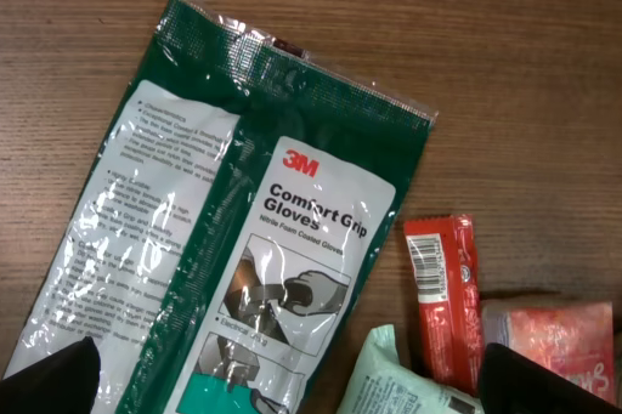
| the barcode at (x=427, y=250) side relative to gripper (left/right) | right |
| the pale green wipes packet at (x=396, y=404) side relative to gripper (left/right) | right |
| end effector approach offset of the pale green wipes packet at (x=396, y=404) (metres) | 0.04 |
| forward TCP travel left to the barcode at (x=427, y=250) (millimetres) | 92 |
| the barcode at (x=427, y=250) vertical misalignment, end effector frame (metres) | 0.02 down |
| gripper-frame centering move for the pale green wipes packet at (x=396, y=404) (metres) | 0.04 to the right and 0.06 down |
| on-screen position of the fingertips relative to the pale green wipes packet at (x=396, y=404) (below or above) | above |
